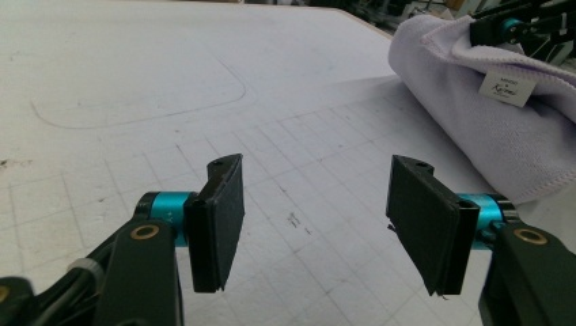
depth reading for the surface at <114, 246> (m): 0.06
depth of the surface at <470, 241> (m): 0.07
sensor-to-surface at <12, 224> distance (m): 0.12
closer to viewer the surface at <144, 150> vs the surface at <560, 21>: surface at <144, 150>
camera depth of the surface at <63, 86> (m): 0.20
